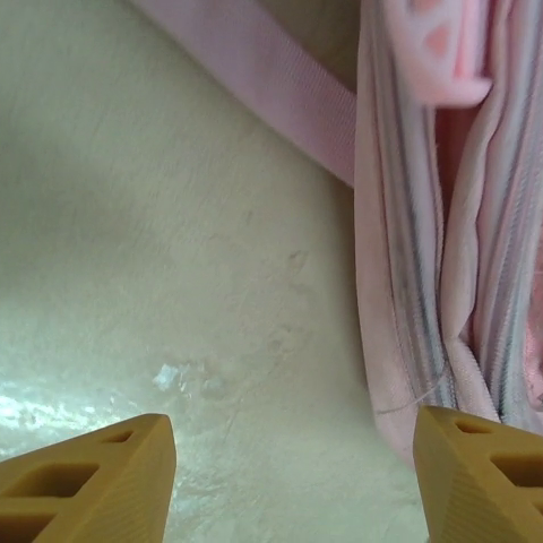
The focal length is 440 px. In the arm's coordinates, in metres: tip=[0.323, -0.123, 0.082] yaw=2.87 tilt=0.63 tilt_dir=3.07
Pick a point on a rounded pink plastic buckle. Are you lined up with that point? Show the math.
Rounded pink plastic buckle: at (438, 34)
Going straight down, the gripper lands at: (173, 319)
Gap right in the image: about 0.058 m
Gap up in the image: about 0.083 m
Image right, in the arm's axes = (cos(yaw), sin(yaw)) = (cos(2.87), sin(2.87)) = (-0.963, 0.268)
Image up, in the arm's axes = (-sin(yaw), cos(yaw)) = (-0.268, -0.963)
Move = gap right * image right + gap up * image up = 0.058 * (-0.963, 0.268) + 0.083 * (-0.268, -0.963) = (-0.078, -0.064) m
Goal = tip + move = (0.323, -0.123) + (-0.078, -0.064) = (0.245, -0.187) m
Distance to move = sqrt((-0.078)^2 + (-0.064)^2) = 0.101 m
Lined up (within 0.02 m)? 0.101 >= 0.02, so no
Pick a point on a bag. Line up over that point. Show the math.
Bag: at (496, 158)
Going straight down, the gripper lands at: (173, 319)
Gap right in the image: about 0.084 m
Gap up in the image: about 0.050 m
Image right, in the arm's axes = (cos(yaw), sin(yaw)) = (cos(2.87), sin(2.87)) = (-0.963, 0.268)
Image up, in the arm's axes = (-sin(yaw), cos(yaw)) = (-0.268, -0.963)
Move = gap right * image right + gap up * image up = 0.084 * (-0.963, 0.268) + 0.050 * (-0.268, -0.963) = (-0.094, -0.026) m
Goal = tip + move = (0.323, -0.123) + (-0.094, -0.026) = (0.229, -0.149) m
Distance to move = sqrt((-0.094)^2 + (-0.026)^2) = 0.098 m
Lined up to begin with (within 0.02 m)? 0.098 >= 0.02, so no
